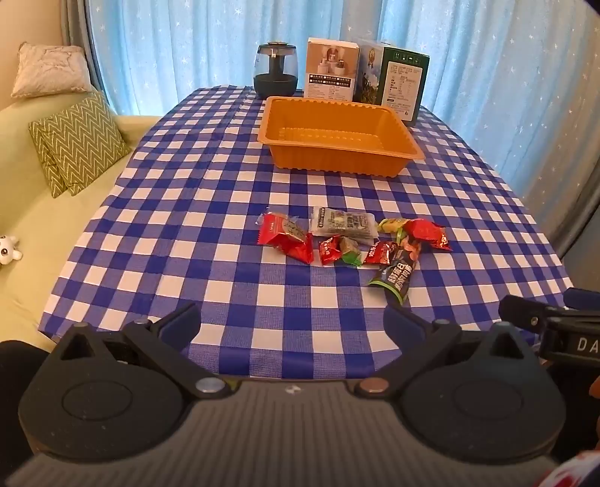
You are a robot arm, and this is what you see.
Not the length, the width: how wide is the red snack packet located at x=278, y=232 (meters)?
0.036 m.

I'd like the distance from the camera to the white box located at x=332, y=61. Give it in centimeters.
61.6 cm.

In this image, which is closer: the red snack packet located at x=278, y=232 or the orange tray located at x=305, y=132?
The red snack packet.

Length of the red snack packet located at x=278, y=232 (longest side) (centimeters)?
6.4 cm.

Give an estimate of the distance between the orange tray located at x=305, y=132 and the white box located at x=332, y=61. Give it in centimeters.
25.3 cm.

